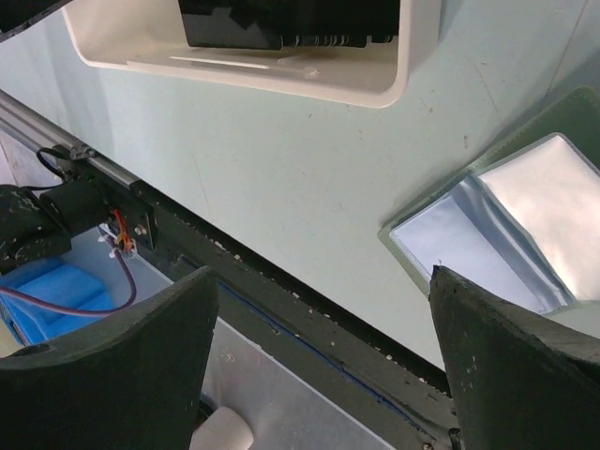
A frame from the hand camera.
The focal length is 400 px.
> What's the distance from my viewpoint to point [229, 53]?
Approx. 258 mm.
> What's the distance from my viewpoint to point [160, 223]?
Approx. 486 mm.
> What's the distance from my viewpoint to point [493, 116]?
Approx. 205 mm.
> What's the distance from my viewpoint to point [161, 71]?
Approx. 256 mm.
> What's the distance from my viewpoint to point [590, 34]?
Approx. 165 mm.
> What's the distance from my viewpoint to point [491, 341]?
Approx. 91 mm.
